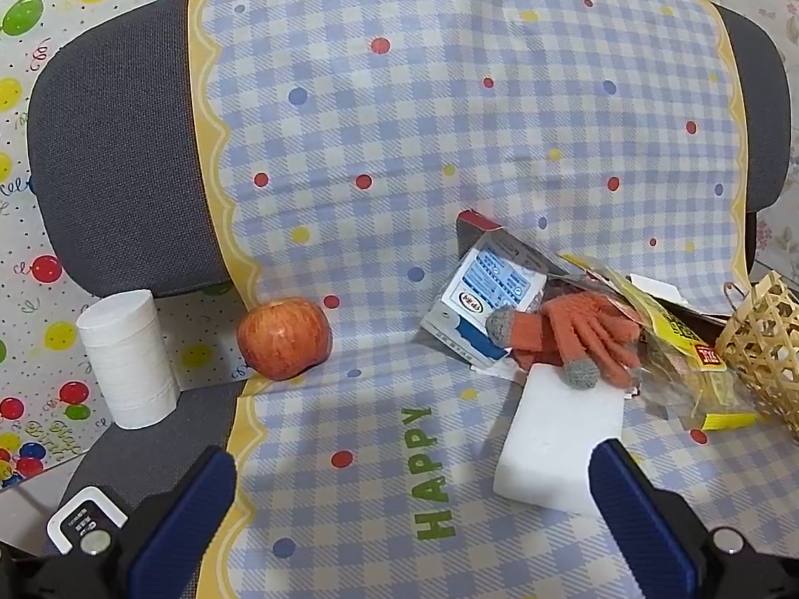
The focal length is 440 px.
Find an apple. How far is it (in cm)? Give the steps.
Position in the image: (283, 338)
Opposite edges: (245, 357), (325, 317)
Span in the image = sqrt((325 - 245)**2 + (357 - 317)**2) = 89 px
Physical span ~ 7.8 cm
Distance from the camera = focal length * physical span / span in the image = 440 * 7.8 / 89 = 38.6 cm
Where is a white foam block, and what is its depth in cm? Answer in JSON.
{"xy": [561, 422], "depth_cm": 25.1}
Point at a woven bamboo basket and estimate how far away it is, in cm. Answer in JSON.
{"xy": [775, 364], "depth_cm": 24.5}
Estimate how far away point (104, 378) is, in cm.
30.3
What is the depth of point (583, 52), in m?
0.334
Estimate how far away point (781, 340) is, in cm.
24.2
